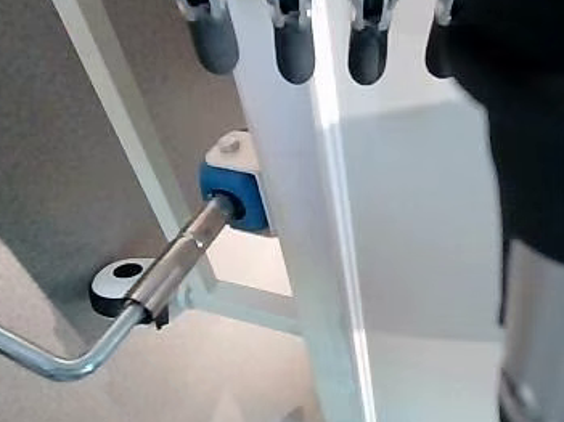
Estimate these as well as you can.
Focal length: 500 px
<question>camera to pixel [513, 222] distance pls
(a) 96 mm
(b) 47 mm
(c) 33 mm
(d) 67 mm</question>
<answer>(d) 67 mm</answer>
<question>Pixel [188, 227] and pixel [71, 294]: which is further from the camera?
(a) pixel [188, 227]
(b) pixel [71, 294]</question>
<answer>(b) pixel [71, 294]</answer>
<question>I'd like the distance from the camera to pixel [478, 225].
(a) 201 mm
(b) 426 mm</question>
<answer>(a) 201 mm</answer>
